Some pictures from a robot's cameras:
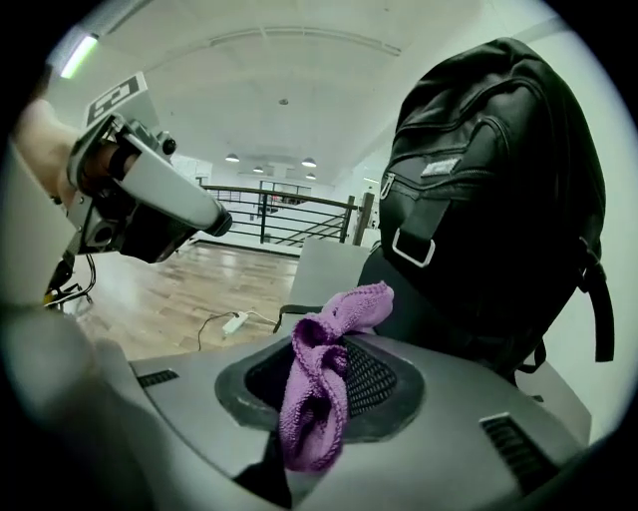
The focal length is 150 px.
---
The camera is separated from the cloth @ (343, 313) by 4 inches.
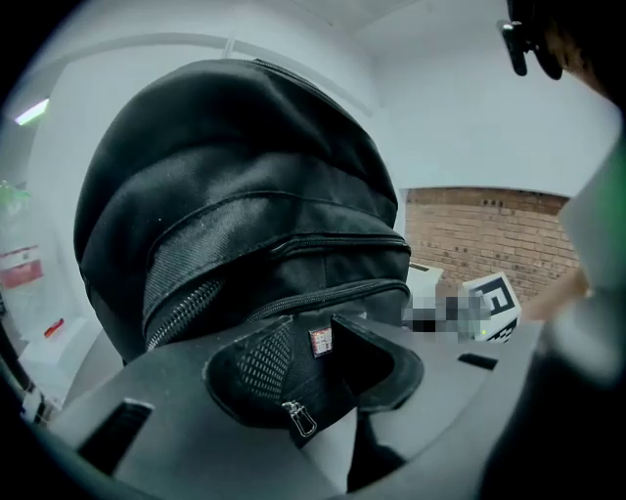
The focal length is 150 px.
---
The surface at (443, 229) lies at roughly 41 inches from the camera.
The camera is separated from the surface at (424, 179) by 40 inches.
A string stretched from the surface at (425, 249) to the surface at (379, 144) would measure 44 inches.
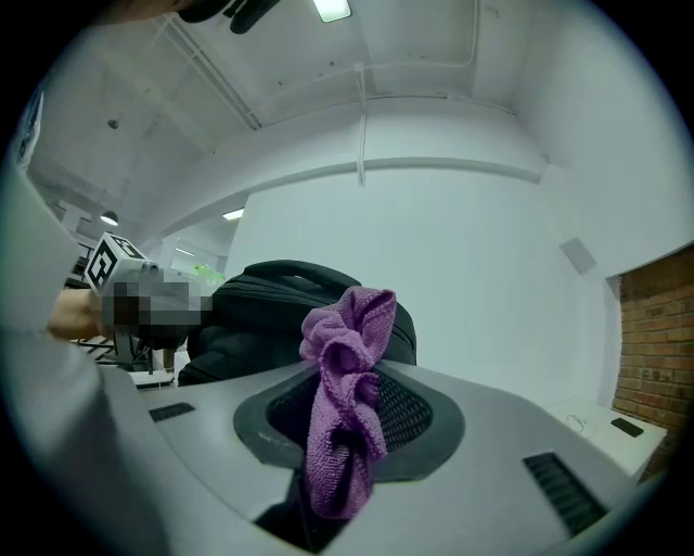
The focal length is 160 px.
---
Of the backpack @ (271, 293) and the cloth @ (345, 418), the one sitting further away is the backpack.
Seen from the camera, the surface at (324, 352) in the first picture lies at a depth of 3 inches.
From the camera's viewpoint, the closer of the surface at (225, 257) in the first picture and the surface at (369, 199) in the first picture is the surface at (225, 257) in the first picture.
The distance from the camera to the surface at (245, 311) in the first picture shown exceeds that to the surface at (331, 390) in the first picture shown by 46 inches.
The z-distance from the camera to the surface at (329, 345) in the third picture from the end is 3 inches.
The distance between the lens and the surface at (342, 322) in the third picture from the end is 4 inches.
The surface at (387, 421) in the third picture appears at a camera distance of 3 inches.
